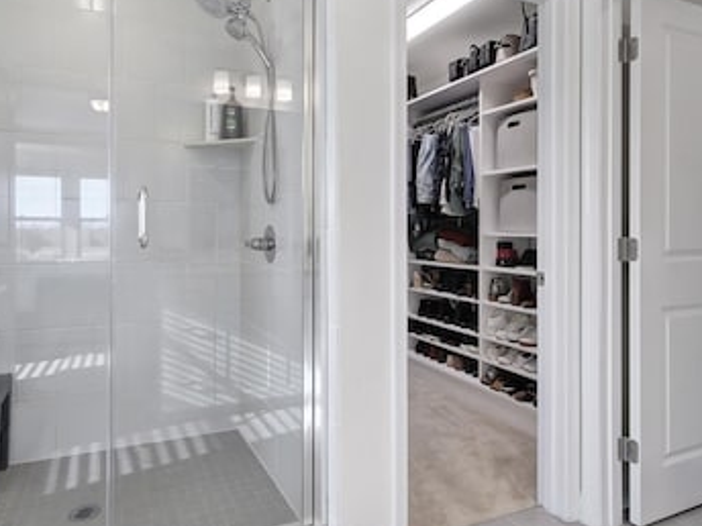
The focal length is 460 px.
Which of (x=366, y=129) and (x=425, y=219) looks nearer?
(x=366, y=129)

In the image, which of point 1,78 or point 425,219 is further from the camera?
point 425,219

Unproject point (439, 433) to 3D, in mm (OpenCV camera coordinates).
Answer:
(460, 956, 2769)

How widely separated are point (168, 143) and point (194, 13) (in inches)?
22.6

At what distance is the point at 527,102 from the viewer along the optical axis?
9.09 feet

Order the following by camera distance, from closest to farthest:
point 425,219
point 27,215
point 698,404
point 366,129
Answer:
point 366,129 < point 27,215 < point 698,404 < point 425,219

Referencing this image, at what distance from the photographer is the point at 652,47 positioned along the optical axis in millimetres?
1846

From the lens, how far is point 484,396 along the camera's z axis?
10.7ft

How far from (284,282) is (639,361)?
134cm

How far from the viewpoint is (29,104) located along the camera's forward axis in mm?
1728

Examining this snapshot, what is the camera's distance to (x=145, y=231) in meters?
1.94

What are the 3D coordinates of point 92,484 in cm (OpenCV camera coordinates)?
(-101, 85, 168)

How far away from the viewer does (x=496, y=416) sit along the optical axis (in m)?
3.08

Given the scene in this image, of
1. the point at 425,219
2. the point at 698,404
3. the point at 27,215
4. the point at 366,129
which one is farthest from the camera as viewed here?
the point at 425,219

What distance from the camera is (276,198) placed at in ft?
5.84

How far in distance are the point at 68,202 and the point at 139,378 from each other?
2.78ft

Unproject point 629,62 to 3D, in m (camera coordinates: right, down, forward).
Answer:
(1.00, -0.76, 1.85)

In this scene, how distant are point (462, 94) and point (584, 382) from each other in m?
2.47

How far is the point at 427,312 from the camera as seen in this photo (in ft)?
13.1

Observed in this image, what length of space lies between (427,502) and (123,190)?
6.09 ft

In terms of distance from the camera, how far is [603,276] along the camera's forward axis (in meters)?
1.88

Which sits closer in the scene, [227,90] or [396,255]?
[396,255]

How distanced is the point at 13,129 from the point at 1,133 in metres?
0.05
